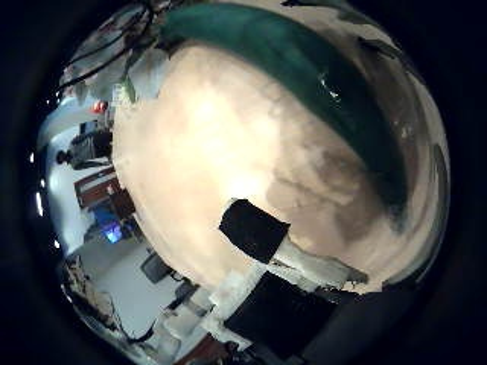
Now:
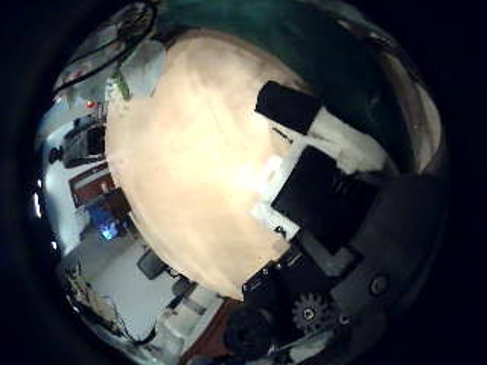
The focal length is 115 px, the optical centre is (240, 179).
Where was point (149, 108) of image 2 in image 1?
[155, 113]
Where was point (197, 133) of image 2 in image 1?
[197, 133]
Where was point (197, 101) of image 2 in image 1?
[196, 105]
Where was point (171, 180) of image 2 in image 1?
[174, 178]
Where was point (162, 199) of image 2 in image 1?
[165, 198]
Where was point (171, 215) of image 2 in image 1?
[173, 213]
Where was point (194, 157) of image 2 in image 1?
[194, 155]
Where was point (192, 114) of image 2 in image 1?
[193, 118]
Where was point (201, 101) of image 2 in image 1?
[200, 105]
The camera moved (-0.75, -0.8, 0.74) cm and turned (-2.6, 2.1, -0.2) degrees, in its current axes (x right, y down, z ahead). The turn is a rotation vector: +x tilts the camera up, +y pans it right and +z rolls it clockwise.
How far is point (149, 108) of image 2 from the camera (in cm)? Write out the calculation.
In image 1: (155, 113)
Lens distortion: too large to triangulate
Estimated depth ≈ 9.5 cm
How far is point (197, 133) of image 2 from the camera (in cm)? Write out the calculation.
In image 1: (197, 133)
Lens distortion: small
Corrected for the turn = (197, 133) rotated by (2.6, -2.1, 0.2) degrees = (191, 126)
Parallax in y = 126 - 133 = -7 px, too small to triangulate
Estimated depth ≈ 8.1 cm
